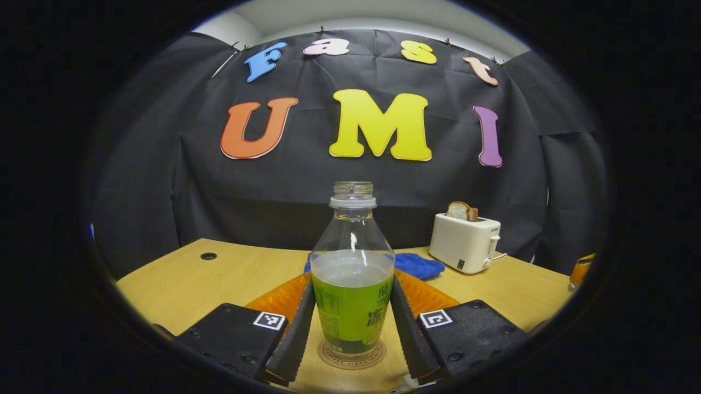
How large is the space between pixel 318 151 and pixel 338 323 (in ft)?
1.67

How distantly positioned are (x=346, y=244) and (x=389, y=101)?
24.25 inches

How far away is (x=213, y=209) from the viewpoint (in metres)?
0.49

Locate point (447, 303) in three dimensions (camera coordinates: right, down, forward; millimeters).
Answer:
(57, 69, 75)

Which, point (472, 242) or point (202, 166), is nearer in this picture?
point (472, 242)

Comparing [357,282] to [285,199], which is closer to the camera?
[357,282]

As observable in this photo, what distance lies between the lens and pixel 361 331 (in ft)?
0.32

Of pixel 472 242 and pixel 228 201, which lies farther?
pixel 228 201

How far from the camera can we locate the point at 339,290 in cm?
9.2

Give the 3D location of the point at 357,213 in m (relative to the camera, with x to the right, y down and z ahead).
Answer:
(0.004, 0.009, 0.105)

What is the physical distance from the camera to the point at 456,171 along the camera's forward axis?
1.762 feet

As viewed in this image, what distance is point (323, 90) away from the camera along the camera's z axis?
1.688ft

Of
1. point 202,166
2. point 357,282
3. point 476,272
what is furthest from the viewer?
point 202,166

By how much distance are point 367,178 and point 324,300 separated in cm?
45.9

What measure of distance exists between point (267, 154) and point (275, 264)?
0.38 metres

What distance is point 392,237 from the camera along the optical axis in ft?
1.80

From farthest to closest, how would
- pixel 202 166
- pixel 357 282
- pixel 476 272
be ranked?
pixel 202 166 > pixel 476 272 > pixel 357 282

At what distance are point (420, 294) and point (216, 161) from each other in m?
0.70

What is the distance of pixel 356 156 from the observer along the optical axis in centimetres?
52.2

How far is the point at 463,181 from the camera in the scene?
544 mm

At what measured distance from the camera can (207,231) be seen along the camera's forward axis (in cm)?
49.8

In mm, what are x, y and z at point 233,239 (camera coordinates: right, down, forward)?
(-418, 156, 510)

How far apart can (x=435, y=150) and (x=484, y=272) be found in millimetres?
464
